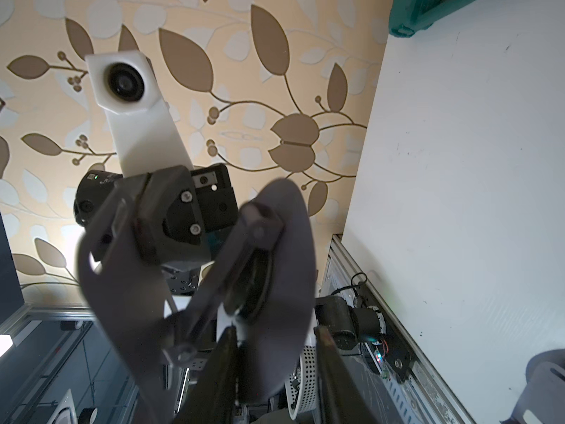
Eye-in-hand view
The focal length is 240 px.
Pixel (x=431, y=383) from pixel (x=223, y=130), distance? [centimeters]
The direct distance between pixel (x=431, y=383) and pixel (x=223, y=130) works out to 65.5 centimeters.
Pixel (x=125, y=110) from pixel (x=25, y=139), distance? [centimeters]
The direct distance between pixel (x=125, y=110) and pixel (x=25, y=139) works out to 69.7 centimeters.
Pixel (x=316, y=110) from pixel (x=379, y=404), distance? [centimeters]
The direct distance between pixel (x=316, y=110) and pixel (x=379, y=404) works out to 65.7 centimeters.
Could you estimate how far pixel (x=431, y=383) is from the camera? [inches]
Pixel (x=431, y=383) lies at roughly 15.3 inches from the camera.
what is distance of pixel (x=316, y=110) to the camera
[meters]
Relative to the camera, pixel (x=316, y=110) sits at a depth of 0.647 meters.
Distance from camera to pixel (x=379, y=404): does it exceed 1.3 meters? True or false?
false
